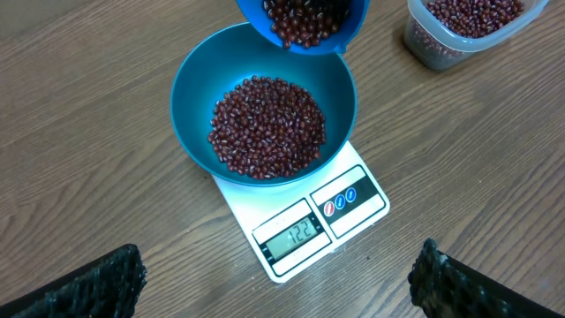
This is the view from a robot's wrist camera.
(1) Along the gripper's pointing direction, would the bowl @ (234, 56) lie beyond a 0.2 m advance? Write 1 for yes and 0 for no.
Solution: 1
(2) To aim at the bowl @ (234, 56), where should the TCP go, across and up or down in m?
Solution: Jog 0.053 m to the left and 0.037 m up.
(3) Q: how far are the fingertips from the display @ (301, 232) in m?
Solution: roughly 0.216 m
